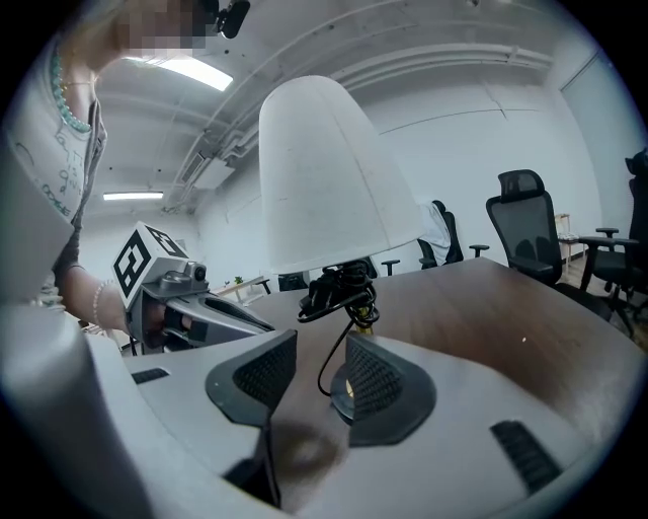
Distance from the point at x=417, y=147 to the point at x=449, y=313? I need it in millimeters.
1926 mm.
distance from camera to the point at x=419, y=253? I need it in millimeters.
1527 mm.
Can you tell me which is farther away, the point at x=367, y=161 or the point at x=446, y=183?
The point at x=446, y=183.
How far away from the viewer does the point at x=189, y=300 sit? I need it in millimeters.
120 mm.
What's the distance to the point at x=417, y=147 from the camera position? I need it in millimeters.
1364 mm.
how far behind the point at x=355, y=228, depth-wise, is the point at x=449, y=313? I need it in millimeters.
195 mm.
